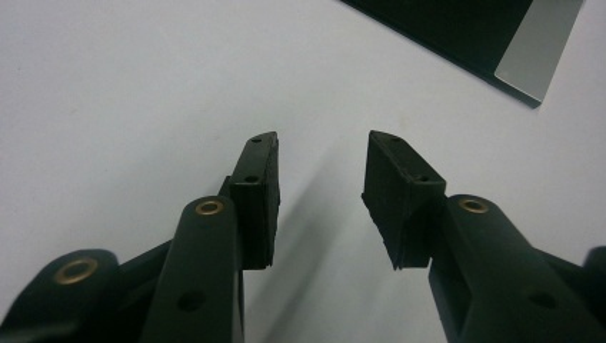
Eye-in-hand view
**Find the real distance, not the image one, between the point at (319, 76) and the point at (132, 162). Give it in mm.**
98mm

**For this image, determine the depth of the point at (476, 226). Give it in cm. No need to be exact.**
7cm

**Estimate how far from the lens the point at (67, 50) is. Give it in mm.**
152mm

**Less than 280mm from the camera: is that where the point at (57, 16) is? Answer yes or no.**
yes

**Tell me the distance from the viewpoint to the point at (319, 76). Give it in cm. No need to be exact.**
16cm

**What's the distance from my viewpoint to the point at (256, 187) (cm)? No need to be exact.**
8cm

